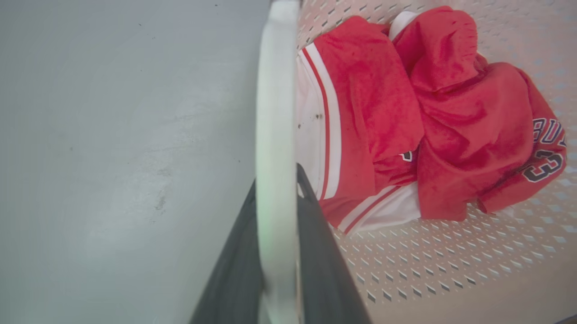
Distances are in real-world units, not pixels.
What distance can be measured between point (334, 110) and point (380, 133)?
4.7 centimetres

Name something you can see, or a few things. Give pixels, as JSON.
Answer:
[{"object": "white handle", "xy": [275, 113]}]

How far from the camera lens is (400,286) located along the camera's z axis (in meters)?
0.181

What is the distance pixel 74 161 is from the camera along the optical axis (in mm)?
225

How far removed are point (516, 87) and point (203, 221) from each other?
336mm

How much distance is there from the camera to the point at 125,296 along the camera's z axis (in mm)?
239

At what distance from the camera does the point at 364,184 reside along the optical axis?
0.689ft

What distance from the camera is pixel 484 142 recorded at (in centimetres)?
18.4

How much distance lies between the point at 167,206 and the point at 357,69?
0.822 feet

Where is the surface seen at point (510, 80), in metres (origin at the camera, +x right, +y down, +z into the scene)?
(0.191, -0.064, 0.178)

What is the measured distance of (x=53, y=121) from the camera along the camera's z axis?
0.211m

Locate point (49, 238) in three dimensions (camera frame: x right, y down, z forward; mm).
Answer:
(-244, 86, 213)

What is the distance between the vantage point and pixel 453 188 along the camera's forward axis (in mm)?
208

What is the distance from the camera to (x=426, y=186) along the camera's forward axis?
0.214m

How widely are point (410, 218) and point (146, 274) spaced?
0.303m
